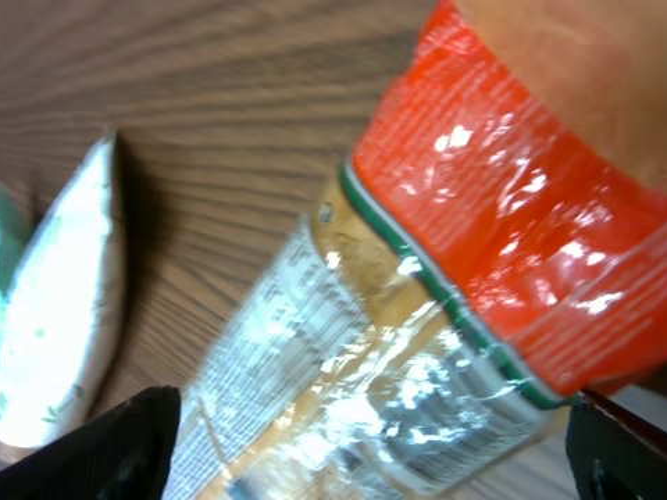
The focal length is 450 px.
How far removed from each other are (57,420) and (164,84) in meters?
0.191

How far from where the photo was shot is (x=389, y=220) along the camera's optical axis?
9.5 cm

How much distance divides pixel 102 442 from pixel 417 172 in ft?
0.238

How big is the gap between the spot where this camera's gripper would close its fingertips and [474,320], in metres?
0.030

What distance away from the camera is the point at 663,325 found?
7.2cm

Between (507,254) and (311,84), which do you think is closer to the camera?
(507,254)

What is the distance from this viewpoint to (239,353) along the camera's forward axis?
0.456 feet

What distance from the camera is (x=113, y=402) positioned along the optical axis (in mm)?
280

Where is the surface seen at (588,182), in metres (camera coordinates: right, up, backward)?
(0.045, 0.012, -0.075)

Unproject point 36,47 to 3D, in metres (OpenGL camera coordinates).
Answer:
(-0.168, 0.115, -0.268)

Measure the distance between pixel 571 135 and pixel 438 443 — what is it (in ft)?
0.232

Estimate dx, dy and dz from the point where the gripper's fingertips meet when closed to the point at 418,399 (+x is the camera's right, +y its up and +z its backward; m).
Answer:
(0.011, 0.001, -0.004)

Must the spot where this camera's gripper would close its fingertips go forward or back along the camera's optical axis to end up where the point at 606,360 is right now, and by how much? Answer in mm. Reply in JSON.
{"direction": "back", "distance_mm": 17}

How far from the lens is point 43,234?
0.737 feet

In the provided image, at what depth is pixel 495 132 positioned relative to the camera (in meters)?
0.081

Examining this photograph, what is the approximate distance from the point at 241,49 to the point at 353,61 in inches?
2.02

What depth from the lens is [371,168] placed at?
0.317 ft

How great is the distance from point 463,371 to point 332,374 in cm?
3.6

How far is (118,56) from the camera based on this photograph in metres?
0.216

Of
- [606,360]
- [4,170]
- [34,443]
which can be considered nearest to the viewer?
[606,360]

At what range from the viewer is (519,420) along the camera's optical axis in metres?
0.088

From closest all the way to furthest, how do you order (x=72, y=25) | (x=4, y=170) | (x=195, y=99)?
(x=195, y=99)
(x=72, y=25)
(x=4, y=170)

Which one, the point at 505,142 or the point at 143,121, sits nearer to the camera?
the point at 505,142

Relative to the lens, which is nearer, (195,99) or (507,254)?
(507,254)

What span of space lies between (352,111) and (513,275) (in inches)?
3.05

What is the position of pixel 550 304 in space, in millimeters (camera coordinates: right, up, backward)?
(40, -10, -79)

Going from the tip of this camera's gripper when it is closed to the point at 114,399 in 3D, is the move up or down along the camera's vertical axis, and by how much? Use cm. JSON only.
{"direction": "down", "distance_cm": 5.4}
